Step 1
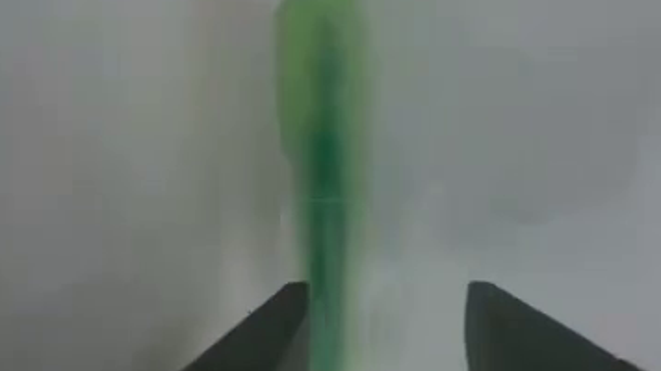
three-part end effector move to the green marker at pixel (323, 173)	Left: 1cm, up: 2cm, forward: 2cm
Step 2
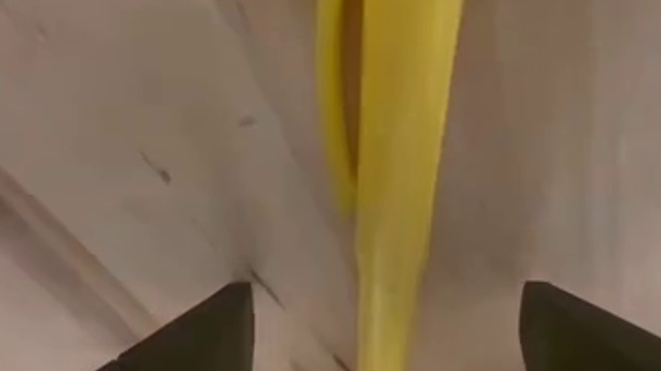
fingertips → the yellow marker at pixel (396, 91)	5cm
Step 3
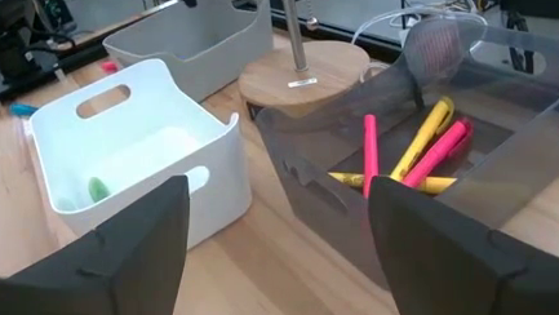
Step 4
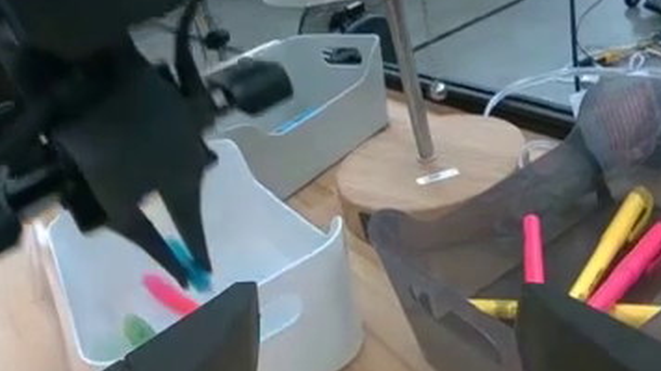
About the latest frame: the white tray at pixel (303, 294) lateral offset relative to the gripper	Left: 3cm
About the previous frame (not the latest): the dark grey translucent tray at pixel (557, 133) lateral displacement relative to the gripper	Right: 18cm
